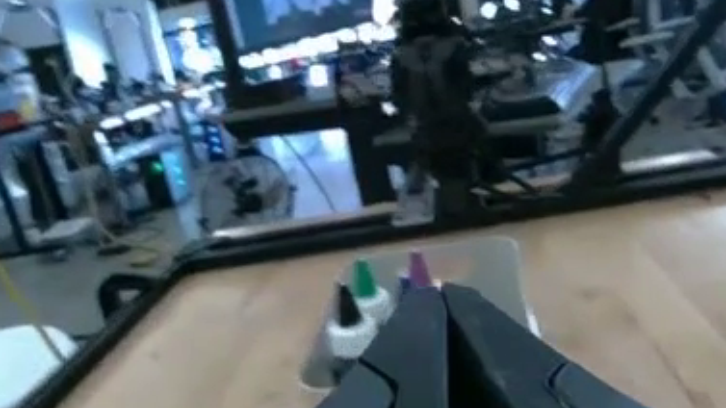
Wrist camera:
Straight-line distance, pixel (707,297) to pixel (208,247), in inches? Format: JSON Answer: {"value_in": 23.9}
Straight-line distance, pixel (104,131) to pixel (128,204), in inches? Format: JSON Answer: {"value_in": 21.7}
Straight-line distance, pixel (18,154) to pixel (553,383), in inches? Format: JSON Answer: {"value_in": 186.1}
